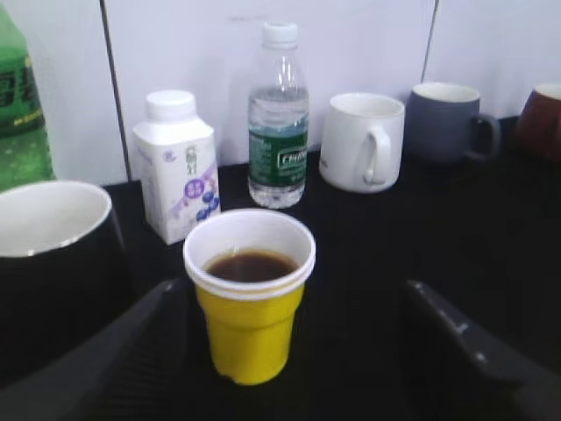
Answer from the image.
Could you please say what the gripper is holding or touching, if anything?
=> Nothing, as far as visible.
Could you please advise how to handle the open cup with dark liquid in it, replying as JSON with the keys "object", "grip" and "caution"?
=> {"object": "open cup with dark liquid", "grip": "hold it gently around the sides", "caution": "keep it upright and move slowly to avoid spilling"}
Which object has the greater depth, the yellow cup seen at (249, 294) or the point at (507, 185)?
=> The point at (507, 185)
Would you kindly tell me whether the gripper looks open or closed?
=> It appears open.
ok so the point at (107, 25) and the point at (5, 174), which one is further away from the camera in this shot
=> The point at (107, 25)
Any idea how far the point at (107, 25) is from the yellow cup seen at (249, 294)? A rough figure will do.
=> 30 centimetres
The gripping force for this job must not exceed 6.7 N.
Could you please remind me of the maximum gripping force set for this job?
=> 6.7 N
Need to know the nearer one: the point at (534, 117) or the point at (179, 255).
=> The point at (179, 255)
